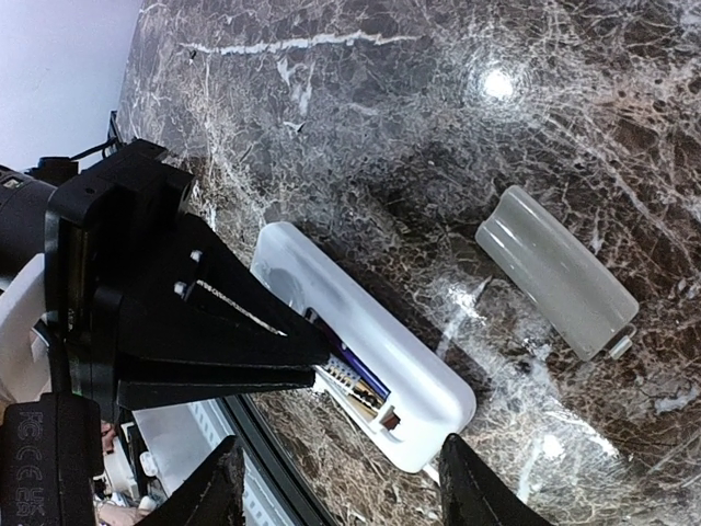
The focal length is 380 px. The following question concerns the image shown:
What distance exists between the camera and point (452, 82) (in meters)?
0.12

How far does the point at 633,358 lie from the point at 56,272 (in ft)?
0.56

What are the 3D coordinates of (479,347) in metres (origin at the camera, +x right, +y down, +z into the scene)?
(0.050, 0.030, 0.126)

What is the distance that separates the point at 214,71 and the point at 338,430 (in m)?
0.26

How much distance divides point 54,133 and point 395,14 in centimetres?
65.1

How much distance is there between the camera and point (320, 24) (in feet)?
0.54

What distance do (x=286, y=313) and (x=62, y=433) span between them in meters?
0.10

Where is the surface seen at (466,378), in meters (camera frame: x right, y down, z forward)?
(0.047, 0.043, 0.131)

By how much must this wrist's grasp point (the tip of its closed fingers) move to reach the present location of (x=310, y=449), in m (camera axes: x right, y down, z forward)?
(-0.018, 0.060, 0.114)

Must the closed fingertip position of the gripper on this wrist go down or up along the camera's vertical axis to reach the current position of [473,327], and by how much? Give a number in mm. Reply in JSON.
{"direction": "up", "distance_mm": 29}

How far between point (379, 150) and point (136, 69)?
1.526 feet

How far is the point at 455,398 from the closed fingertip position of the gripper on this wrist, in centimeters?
4.9

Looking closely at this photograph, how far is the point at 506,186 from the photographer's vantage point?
11.2 centimetres

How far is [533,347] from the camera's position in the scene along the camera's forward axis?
111mm

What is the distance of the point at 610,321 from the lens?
0.278ft

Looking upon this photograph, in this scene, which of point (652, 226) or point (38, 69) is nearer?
point (652, 226)

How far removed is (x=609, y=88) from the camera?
83 mm

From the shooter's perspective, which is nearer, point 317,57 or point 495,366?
point 495,366

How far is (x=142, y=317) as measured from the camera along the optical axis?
0.317 ft

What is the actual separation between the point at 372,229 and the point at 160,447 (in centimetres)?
56.6

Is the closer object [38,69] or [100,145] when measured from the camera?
[38,69]

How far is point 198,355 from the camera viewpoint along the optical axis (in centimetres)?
11.2

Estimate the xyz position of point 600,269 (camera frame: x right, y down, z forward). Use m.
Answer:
(0.073, 0.001, 0.087)

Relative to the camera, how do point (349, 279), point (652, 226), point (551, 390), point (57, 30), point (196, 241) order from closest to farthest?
point (652, 226) < point (551, 390) < point (196, 241) < point (349, 279) < point (57, 30)

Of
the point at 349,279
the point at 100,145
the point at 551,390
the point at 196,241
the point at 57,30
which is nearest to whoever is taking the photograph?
the point at 551,390

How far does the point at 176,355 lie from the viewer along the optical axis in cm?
10.8

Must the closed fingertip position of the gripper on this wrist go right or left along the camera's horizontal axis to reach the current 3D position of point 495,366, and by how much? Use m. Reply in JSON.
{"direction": "right", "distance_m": 0.054}
